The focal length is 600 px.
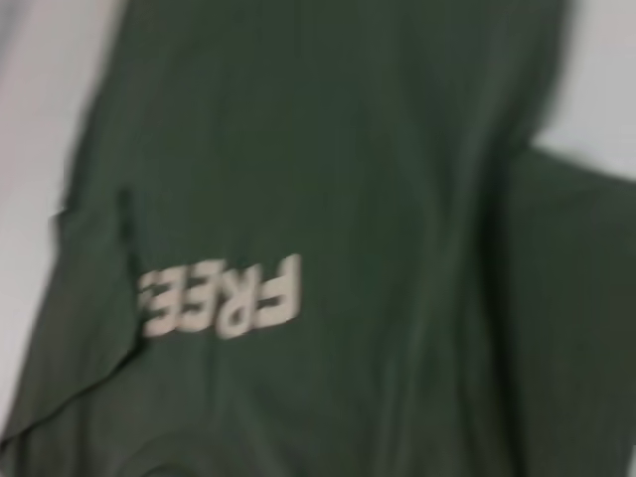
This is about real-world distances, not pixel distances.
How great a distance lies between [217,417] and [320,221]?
0.494 ft

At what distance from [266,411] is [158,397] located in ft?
0.356

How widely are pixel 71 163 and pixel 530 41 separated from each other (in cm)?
50.8

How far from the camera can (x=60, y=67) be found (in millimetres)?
778

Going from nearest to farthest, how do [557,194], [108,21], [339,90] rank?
[557,194] < [339,90] < [108,21]

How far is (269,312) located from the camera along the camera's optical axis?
411 mm

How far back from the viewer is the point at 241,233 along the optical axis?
0.458m

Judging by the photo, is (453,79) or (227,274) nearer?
(453,79)

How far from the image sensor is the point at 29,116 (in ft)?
2.564

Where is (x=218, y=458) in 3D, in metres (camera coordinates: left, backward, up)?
(0.069, -0.397, -0.143)

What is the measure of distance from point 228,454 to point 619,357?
244 millimetres

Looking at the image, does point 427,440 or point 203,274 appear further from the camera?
point 203,274

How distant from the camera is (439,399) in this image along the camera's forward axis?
0.319 metres

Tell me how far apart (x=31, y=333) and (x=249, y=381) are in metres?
0.297

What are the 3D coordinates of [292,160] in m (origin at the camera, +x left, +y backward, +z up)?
(0.023, -0.447, 0.059)

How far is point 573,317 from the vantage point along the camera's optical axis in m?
0.293

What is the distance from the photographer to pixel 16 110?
817mm

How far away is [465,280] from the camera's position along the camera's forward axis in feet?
1.068

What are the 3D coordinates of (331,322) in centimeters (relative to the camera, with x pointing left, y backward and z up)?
(-0.5, -37.8, -5.2)

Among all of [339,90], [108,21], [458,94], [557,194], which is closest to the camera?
[557,194]

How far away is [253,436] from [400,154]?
0.664ft

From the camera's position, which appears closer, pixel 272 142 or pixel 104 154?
pixel 272 142

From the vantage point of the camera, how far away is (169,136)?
1.851ft
